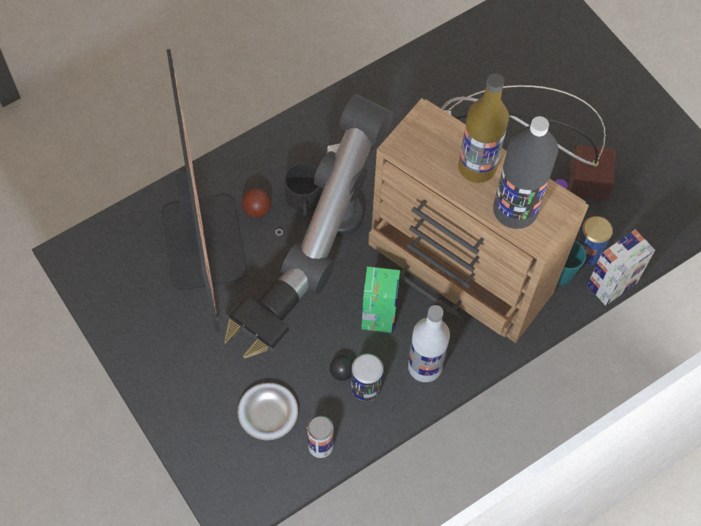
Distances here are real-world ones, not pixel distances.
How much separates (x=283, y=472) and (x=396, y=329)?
0.406 meters

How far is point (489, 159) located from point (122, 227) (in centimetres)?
94.2

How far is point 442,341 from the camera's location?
2.503 meters

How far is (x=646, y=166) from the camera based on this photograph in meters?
2.919

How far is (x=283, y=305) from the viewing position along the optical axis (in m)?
2.589

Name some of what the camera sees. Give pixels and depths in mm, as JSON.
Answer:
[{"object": "ball", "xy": [256, 203], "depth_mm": 2791}, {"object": "bottle", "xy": [484, 133], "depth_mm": 2244}]

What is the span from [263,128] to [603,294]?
89.3 cm

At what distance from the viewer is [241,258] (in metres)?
2.789

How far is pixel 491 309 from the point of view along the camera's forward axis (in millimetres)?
2592

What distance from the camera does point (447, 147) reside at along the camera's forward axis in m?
2.443

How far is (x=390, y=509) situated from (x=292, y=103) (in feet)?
4.472

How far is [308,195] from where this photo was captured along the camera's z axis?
2790 mm

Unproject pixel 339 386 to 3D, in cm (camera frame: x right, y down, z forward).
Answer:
(-2.3, 26.9, 267.2)

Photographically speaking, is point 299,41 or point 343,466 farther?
point 299,41

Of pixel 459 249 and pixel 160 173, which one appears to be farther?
pixel 160 173

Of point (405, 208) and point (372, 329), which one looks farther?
point (372, 329)

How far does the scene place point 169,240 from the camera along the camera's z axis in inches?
110.49

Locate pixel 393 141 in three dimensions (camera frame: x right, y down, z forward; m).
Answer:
(0.085, -0.242, 2.447)
